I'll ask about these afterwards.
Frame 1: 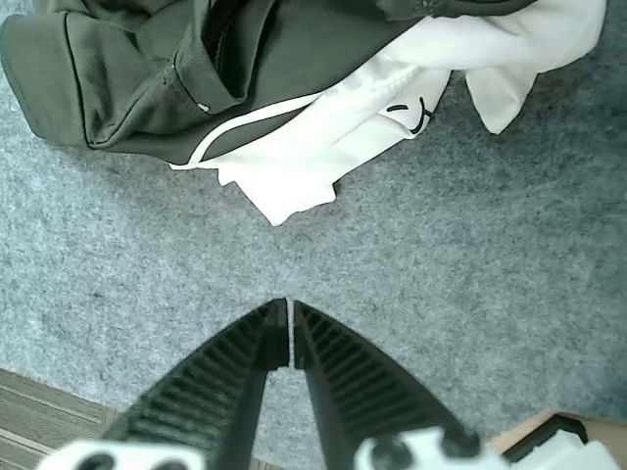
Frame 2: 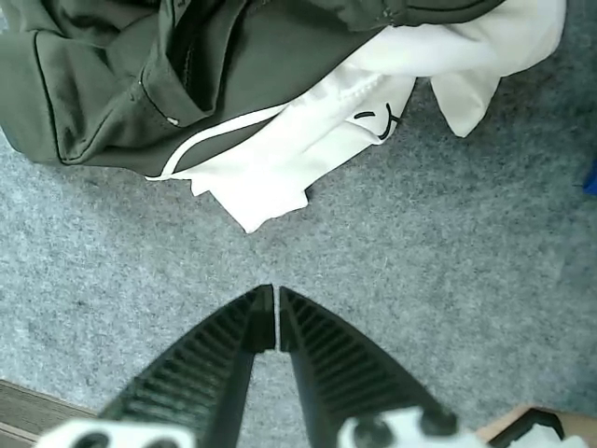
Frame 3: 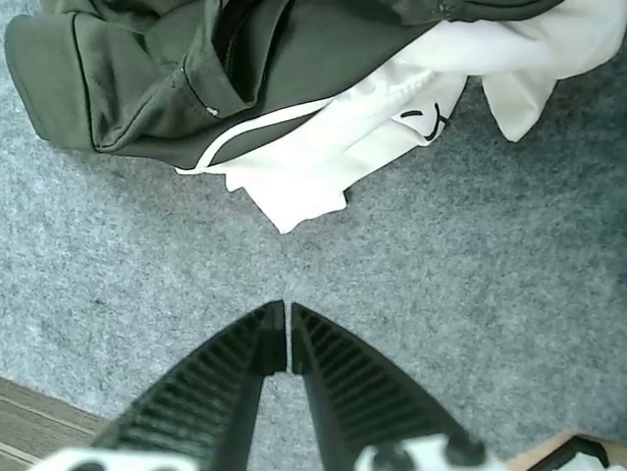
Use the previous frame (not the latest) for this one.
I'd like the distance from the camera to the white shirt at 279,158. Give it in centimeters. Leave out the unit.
20.3
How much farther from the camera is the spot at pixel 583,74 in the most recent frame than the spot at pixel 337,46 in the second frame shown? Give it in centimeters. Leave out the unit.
4.0
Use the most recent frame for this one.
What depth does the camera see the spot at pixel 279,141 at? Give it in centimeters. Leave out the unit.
20.7
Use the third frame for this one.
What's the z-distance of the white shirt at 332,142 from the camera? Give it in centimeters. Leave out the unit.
20.7
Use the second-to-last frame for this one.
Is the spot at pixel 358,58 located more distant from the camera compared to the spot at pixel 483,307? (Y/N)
N
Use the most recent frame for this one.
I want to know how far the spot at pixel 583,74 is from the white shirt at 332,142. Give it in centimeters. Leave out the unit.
11.7
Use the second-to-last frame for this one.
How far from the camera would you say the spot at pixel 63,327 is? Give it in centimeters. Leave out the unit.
28.5
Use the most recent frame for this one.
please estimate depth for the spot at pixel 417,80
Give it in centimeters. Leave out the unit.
19.0
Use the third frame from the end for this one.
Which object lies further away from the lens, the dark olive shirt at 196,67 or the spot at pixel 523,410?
spot at pixel 523,410
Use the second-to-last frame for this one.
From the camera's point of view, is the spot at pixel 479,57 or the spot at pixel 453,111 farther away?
spot at pixel 453,111
